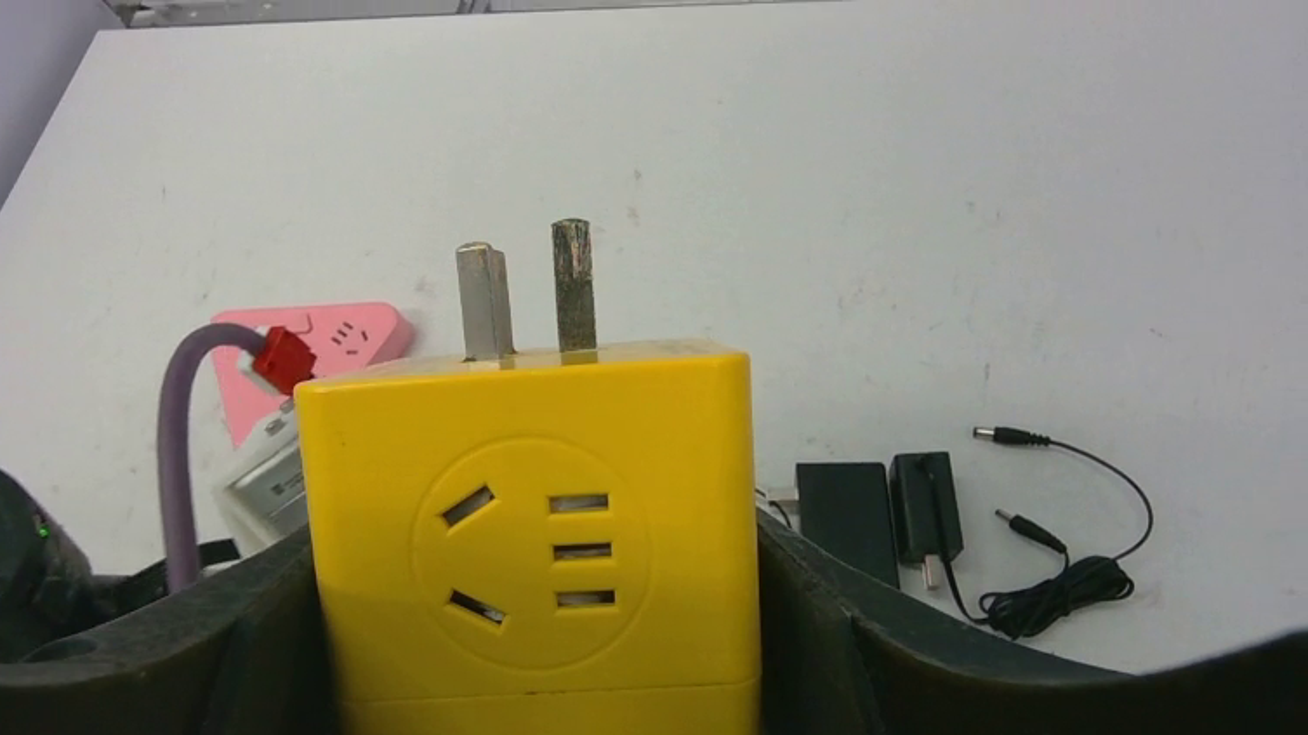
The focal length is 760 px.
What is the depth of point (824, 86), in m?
0.506
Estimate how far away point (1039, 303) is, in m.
0.415
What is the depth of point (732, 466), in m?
0.093
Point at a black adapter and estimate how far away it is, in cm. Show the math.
Pixel: (921, 482)
Opposite edges: (915, 453), (936, 585)
Apparent size = sqrt((936 - 915)^2 + (585 - 453)^2) = 134 px
True size: about 6.5 cm
Depth = focal length * true size / apparent size = 760 * 6.5 / 134 = 36.9 cm
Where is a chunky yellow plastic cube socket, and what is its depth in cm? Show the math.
Pixel: (527, 482)
Opposite edges: (318, 582), (754, 561)
Apparent size = sqrt((754 - 318)^2 + (582 - 561)^2) = 437 px
True size: about 5.5 cm
Depth = focal length * true size / apparent size = 760 * 5.5 / 437 = 9.6 cm
